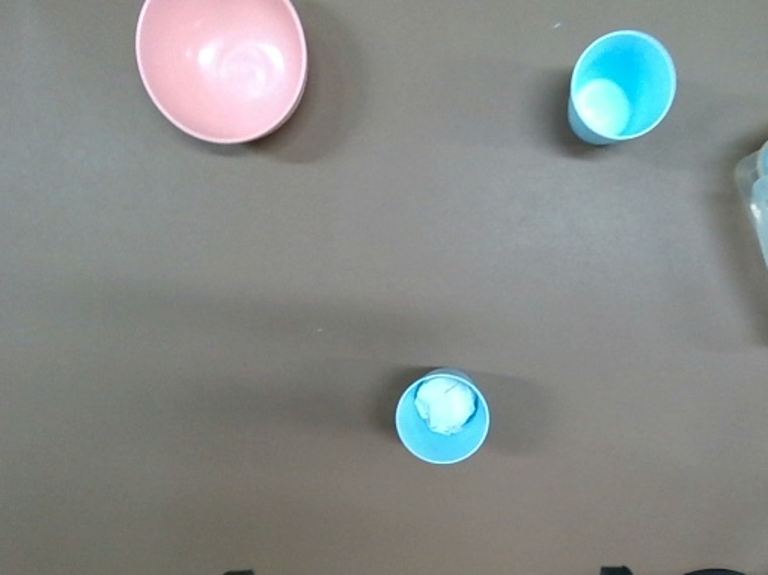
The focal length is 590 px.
<question>Can the hand, opened 6.9 centimetres, get around the cup at (624, 76)?
a. Yes
b. No</question>
<answer>b</answer>
<question>Give me the depth of the cup at (624, 76).
a. 105.5 centimetres
b. 48.8 centimetres</question>
<answer>b</answer>
